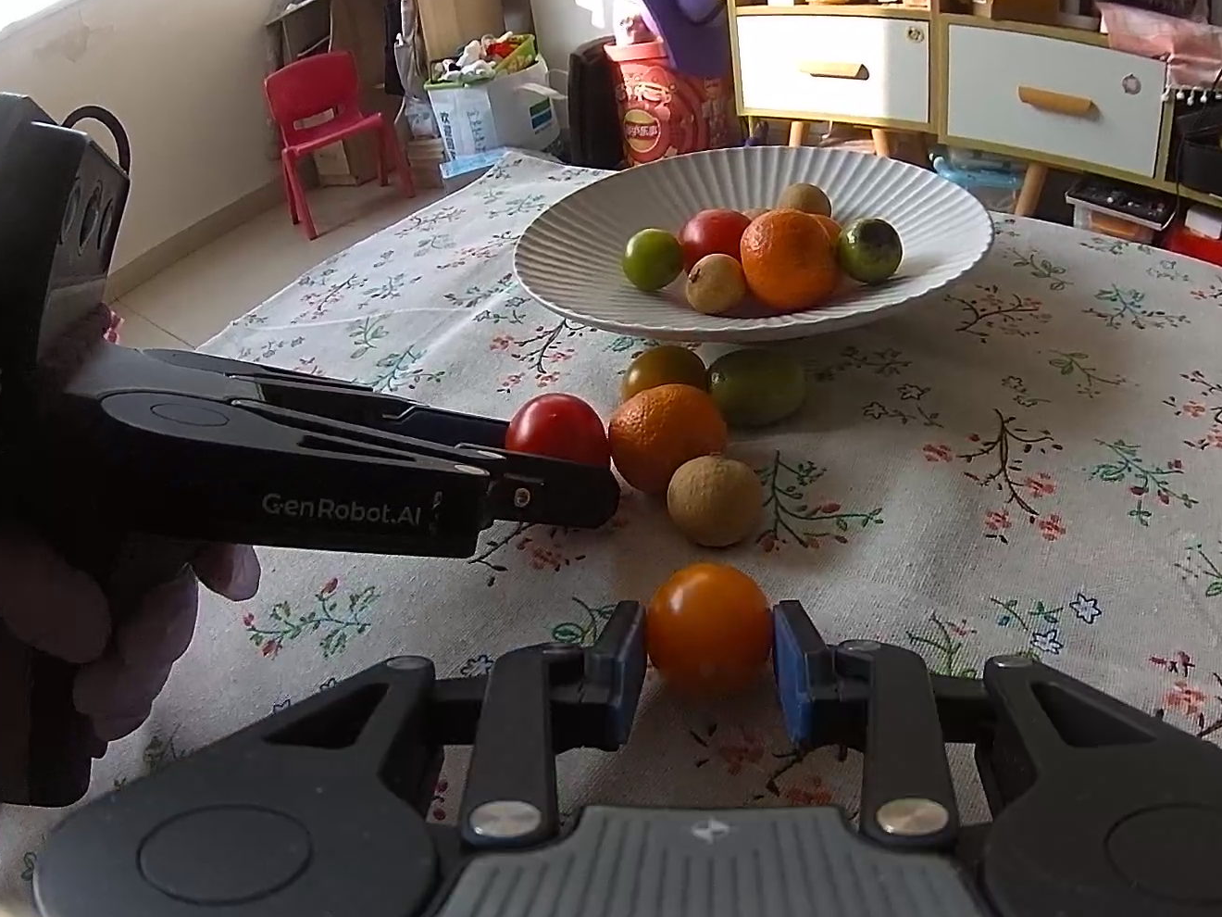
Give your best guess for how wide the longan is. 0.028 m
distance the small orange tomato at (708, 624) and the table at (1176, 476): 0.174 m
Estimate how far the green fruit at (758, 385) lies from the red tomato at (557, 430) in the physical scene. 0.071 m
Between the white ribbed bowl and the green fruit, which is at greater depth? the white ribbed bowl
